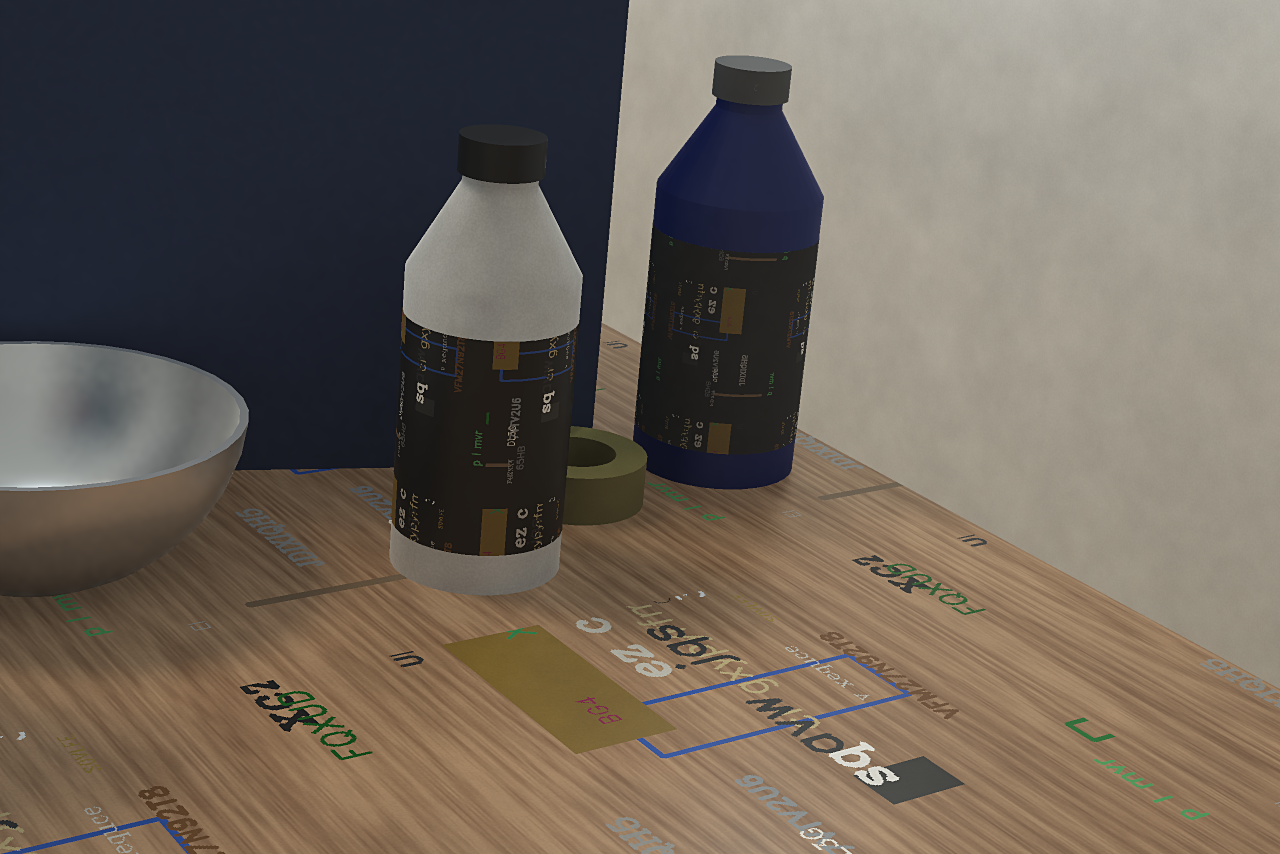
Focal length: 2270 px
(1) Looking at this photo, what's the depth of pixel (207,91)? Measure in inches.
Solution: 32 inches.
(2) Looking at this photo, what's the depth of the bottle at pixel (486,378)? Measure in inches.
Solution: 30 inches.
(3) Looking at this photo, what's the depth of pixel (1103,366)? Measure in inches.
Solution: 45 inches.
